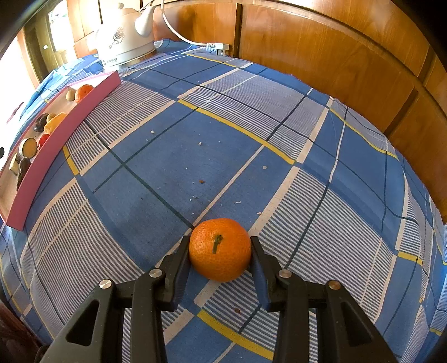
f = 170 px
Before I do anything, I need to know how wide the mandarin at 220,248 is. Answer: 1.5 in
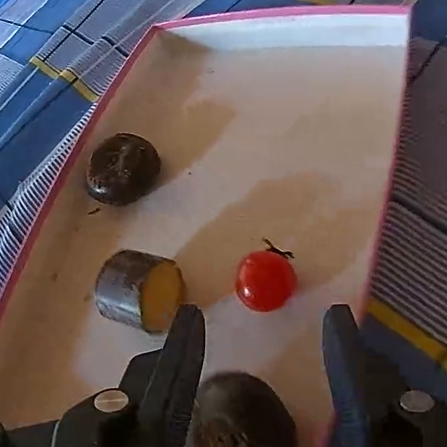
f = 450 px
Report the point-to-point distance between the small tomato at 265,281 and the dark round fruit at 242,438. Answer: 2.5 in
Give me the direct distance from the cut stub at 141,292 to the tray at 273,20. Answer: 7.4 in
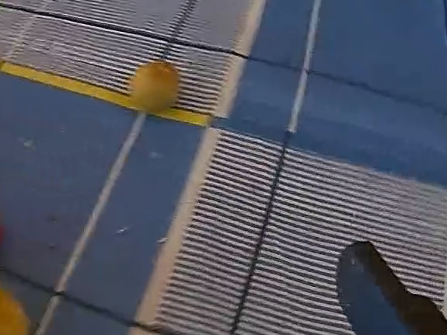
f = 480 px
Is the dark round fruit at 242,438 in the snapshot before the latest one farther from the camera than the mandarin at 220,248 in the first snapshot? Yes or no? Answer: yes
